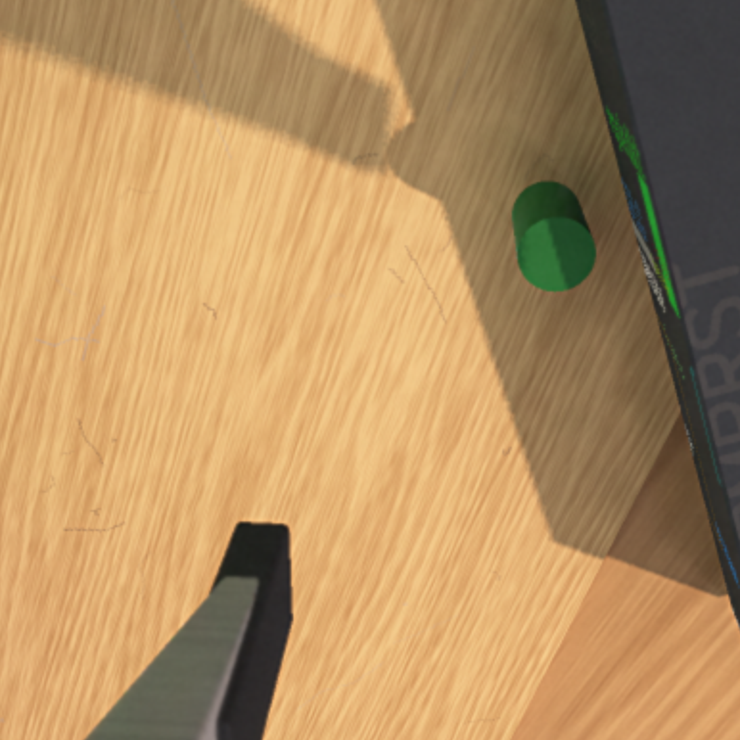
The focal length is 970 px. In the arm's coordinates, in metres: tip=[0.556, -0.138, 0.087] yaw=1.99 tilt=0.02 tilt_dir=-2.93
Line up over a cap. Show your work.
Cap: pixel (553, 236)
Going straight down, the gripper lands at: (566, 320)
Offset right in the image ≈ -0.008 m
Offset up in the image ≈ 0.031 m
Image right, in the arm's axes = (cos(yaw), sin(yaw)) = (cos(1.99), sin(1.99)) = (-0.407, 0.913)
Image up, in the arm's axes = (-sin(yaw), cos(yaw)) = (-0.913, -0.407)
Move = offset right * image right + offset up * image up = -0.008 * (-0.407, 0.913) + 0.031 * (-0.913, -0.407) = (-0.025, -0.020) m
New position = tip + move = (0.556, -0.138) + (-0.025, -0.020) = (0.531, -0.158) m
Distance to move = sqrt((-0.025)^2 + (-0.020)^2) = 0.032 m
Lined up before moving (within 0.02 m)? 0.032 >= 0.02, so no
